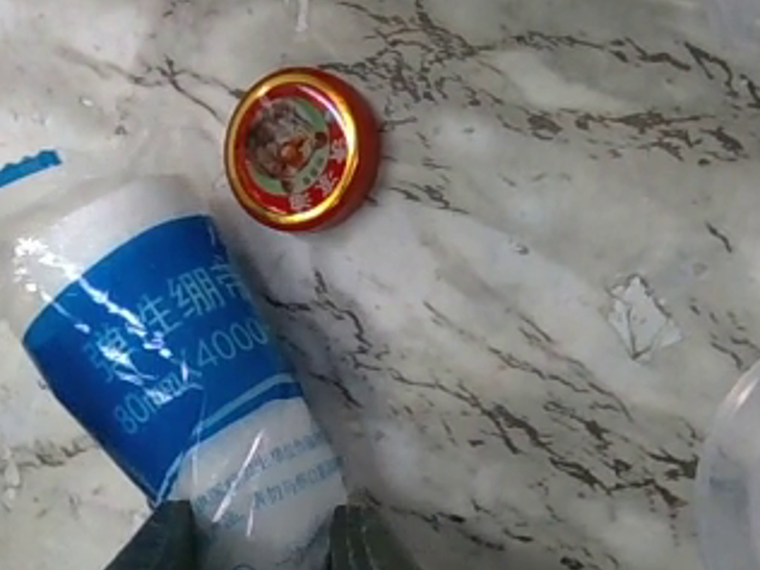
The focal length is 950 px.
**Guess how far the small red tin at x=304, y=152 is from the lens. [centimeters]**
It's about 15.0 cm away.

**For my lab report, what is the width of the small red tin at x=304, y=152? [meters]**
That'd be about 0.026 m.

